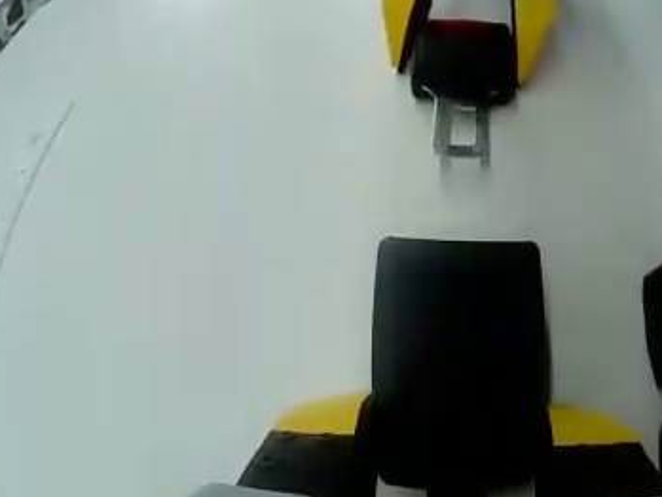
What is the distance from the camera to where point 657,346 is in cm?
10.0

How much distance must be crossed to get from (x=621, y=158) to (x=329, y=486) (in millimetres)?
179

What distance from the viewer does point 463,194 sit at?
6.27 inches

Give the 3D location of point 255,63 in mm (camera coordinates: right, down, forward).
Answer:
(-54, -113, 236)

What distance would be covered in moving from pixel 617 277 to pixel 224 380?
0.158 metres

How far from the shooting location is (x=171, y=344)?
162 mm

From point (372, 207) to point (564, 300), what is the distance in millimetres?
85

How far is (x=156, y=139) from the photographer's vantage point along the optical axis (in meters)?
0.225

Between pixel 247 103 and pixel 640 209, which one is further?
pixel 247 103

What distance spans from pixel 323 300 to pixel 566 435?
9.8 centimetres

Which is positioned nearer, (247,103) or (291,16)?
(247,103)

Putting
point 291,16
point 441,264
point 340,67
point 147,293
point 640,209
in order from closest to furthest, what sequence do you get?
point 441,264 < point 640,209 < point 147,293 < point 340,67 < point 291,16

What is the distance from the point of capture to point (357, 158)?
0.180 metres

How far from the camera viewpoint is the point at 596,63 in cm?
17.8

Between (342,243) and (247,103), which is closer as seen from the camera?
(342,243)

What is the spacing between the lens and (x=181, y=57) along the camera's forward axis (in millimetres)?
264

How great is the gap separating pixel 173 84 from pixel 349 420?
0.793ft

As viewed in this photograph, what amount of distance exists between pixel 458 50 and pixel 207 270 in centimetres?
15.4

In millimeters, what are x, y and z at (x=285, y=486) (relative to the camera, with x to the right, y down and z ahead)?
(-12, 48, 73)

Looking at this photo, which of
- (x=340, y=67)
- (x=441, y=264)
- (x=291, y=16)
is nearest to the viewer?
(x=441, y=264)

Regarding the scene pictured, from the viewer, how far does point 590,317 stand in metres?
0.124

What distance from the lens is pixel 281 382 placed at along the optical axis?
0.472ft

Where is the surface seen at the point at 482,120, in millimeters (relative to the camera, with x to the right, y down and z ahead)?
(68, -59, 170)
